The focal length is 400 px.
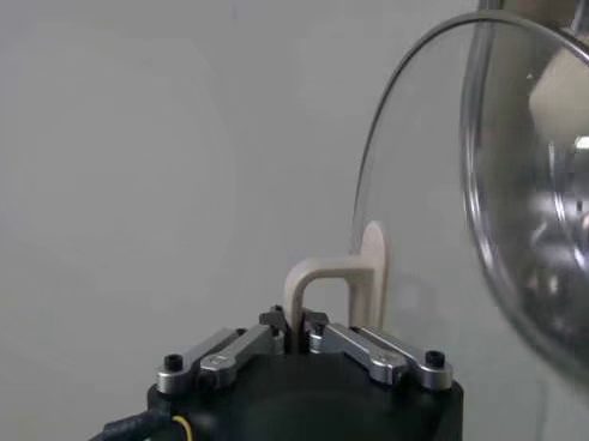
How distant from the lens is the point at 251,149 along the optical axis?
566 mm

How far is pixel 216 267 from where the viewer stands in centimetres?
59.6

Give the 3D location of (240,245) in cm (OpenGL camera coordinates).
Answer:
(-8.2, -3.7, -58.9)

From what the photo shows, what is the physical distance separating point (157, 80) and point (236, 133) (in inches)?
5.33

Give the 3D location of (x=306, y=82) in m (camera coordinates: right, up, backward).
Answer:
(0.016, 0.192, -0.549)

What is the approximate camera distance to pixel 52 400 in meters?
0.638

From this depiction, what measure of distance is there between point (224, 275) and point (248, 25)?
35.8 centimetres

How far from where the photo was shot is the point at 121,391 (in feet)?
2.070

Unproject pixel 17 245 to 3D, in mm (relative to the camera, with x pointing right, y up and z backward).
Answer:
(-442, -39, -597)

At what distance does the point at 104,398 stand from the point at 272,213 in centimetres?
42.2

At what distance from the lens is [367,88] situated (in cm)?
54.9

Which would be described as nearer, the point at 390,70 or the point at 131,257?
the point at 390,70

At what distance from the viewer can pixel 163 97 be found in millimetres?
555

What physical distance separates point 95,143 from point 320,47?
0.354 metres

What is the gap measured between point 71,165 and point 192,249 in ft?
0.731

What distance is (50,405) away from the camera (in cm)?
63.9

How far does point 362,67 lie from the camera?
0.545m

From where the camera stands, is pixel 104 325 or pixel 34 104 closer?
pixel 34 104

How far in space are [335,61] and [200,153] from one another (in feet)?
0.747

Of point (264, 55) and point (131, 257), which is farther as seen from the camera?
point (131, 257)

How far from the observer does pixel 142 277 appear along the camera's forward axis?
0.601 meters
